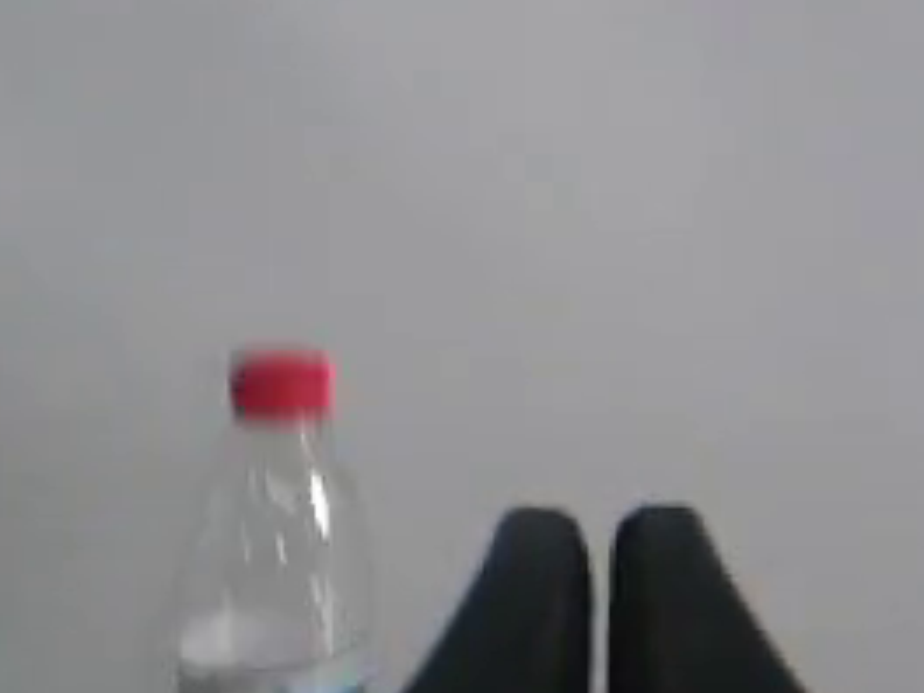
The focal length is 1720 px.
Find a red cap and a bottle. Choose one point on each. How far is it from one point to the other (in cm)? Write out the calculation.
Red cap: pixel (281, 386), depth ≈ 57.3 cm
Bottle: pixel (274, 586), depth ≈ 57.7 cm
Gap in the image plane ≈ 6.7 cm
Depth gap = 57.7 − 57.3 = 0.4 cm
Distance = √(gap in the image plane² + depth gap²) = √(6.7² + 0.4²) = 6.7 cm
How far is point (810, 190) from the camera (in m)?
0.667
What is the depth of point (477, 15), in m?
0.670
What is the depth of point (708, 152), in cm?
66.9
